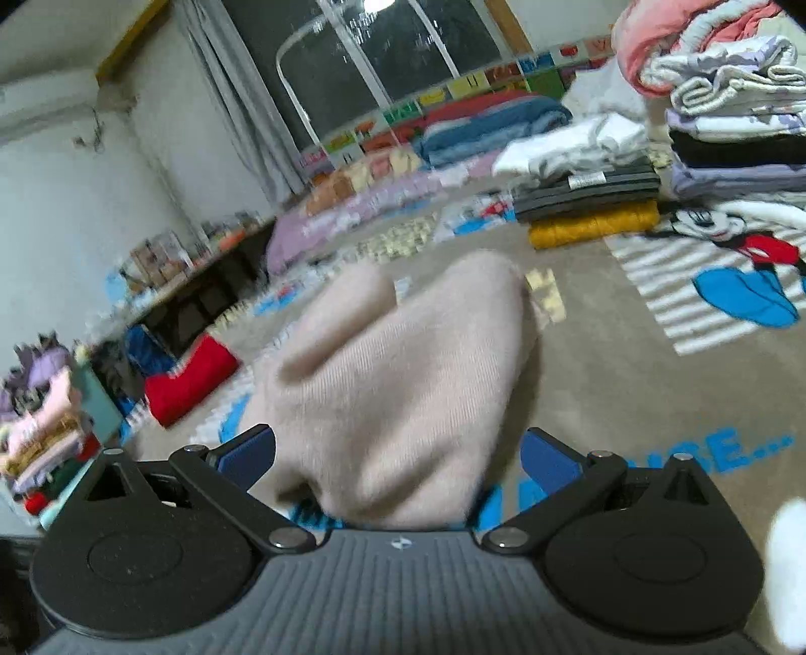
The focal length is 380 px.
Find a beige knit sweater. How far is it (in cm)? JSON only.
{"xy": [382, 401], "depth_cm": 22.3}
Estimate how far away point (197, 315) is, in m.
1.994
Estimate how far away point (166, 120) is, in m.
1.678
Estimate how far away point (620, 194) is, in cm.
37.0
